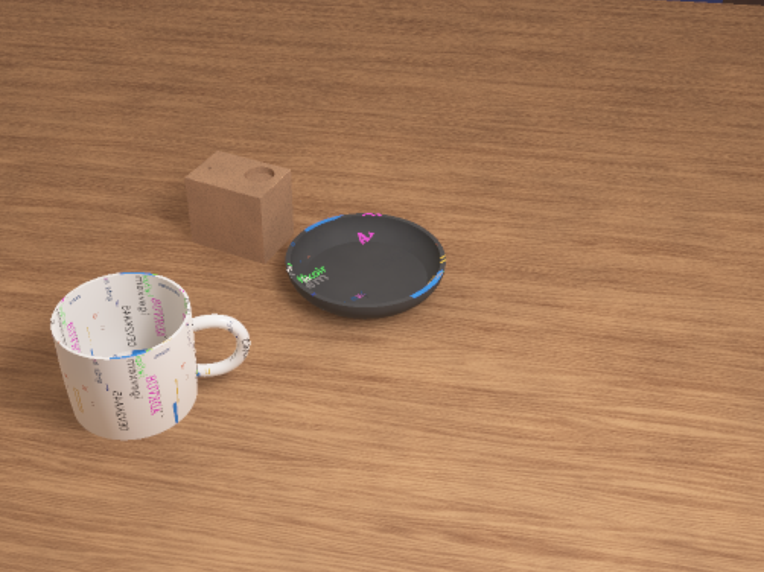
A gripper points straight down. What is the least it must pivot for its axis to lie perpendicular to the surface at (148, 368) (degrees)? ~90 degrees
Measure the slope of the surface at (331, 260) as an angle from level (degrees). ~0 degrees
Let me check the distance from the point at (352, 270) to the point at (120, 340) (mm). ~213 mm
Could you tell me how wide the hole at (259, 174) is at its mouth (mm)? ~27 mm
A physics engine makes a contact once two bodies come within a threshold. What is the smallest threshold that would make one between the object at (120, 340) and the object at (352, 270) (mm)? ~87 mm
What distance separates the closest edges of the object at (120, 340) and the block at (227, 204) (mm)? ~140 mm
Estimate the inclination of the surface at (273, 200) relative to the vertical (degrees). ~1 degree
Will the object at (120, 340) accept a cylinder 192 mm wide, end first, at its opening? no
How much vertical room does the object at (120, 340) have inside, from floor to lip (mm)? ~74 mm
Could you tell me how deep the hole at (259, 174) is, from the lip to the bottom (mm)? ~7 mm
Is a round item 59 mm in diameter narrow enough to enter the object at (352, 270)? yes
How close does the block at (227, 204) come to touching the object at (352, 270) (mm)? ~25 mm
